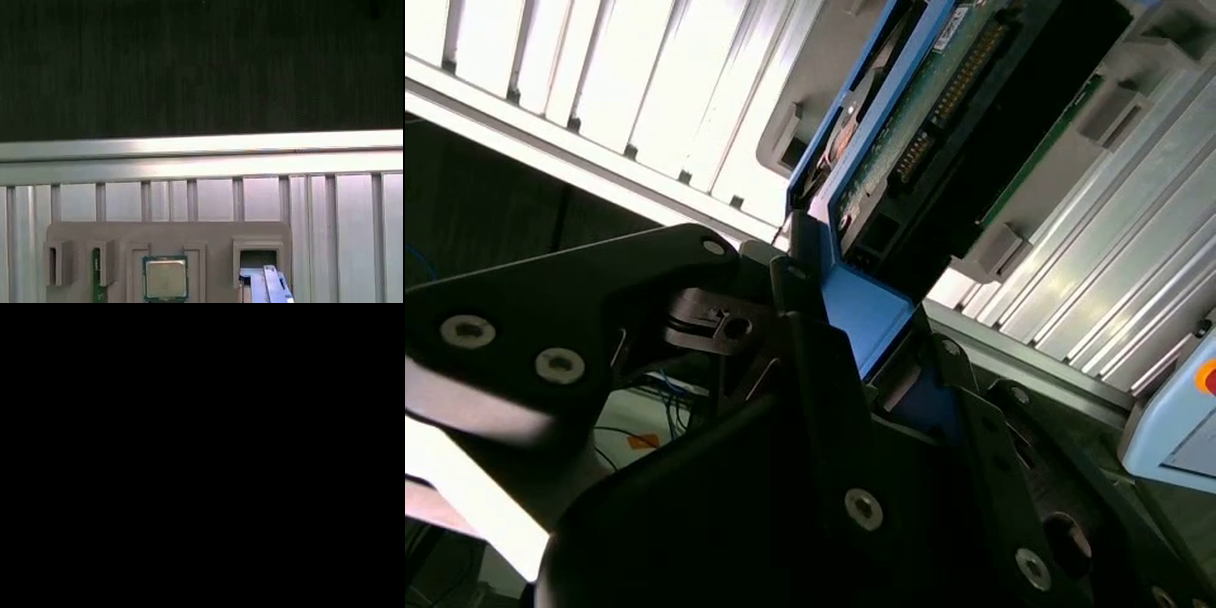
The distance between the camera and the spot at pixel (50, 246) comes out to 0.348 m.
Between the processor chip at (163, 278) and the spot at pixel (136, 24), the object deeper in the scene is the spot at pixel (136, 24).
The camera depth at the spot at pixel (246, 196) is 0.363 m.
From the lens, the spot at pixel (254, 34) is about 1.210 m away.
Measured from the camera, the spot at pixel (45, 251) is 0.348 m away.
